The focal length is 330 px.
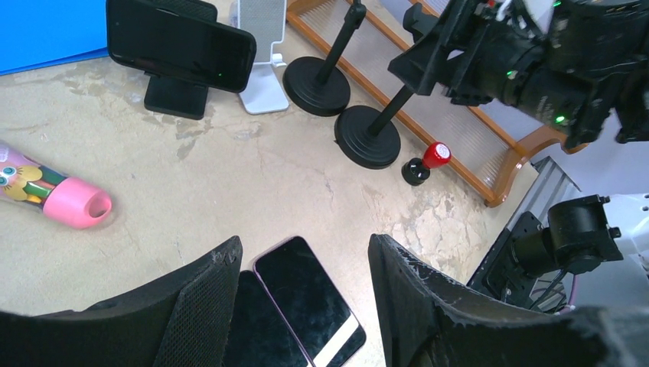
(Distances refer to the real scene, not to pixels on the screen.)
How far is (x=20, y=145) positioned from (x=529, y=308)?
66.9cm

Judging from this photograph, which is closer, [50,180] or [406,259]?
[406,259]

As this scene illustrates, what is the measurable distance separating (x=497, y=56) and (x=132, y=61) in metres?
0.370

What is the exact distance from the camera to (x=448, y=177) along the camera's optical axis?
56.1cm

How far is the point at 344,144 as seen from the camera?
487 mm

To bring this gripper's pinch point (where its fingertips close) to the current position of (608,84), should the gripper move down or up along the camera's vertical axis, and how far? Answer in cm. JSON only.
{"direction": "up", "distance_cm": 9.8}

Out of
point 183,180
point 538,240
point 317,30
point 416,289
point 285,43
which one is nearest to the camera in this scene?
point 416,289

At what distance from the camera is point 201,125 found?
420mm

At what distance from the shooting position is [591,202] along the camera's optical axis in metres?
0.420

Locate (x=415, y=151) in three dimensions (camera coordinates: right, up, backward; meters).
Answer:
(0.146, 0.059, -0.554)

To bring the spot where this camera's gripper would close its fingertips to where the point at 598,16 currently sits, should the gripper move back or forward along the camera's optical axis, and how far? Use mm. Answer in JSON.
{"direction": "forward", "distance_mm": 55}

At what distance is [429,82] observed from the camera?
32.8 cm

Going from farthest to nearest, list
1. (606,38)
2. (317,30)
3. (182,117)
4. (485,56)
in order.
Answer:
1. (317,30)
2. (182,117)
3. (485,56)
4. (606,38)

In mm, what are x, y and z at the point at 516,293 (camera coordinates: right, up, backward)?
(281, -161, -489)

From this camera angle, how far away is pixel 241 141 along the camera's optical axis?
0.431 m

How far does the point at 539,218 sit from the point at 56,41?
2.549ft

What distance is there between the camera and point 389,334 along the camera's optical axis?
0.122 metres

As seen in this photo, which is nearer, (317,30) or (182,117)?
(182,117)

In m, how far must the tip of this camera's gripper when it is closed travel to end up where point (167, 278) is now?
0.066

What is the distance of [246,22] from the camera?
1.336 feet

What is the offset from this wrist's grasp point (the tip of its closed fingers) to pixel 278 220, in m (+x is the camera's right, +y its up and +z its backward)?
(-0.054, -0.017, -0.255)

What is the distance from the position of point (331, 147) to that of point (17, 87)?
1.209ft

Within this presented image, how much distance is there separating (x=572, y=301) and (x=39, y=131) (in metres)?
0.756

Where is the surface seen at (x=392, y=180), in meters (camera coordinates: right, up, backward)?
(0.098, 0.010, -0.507)

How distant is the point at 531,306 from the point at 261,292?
40.8 cm

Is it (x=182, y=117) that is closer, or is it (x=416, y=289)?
(x=416, y=289)

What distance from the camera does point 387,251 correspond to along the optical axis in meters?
0.125
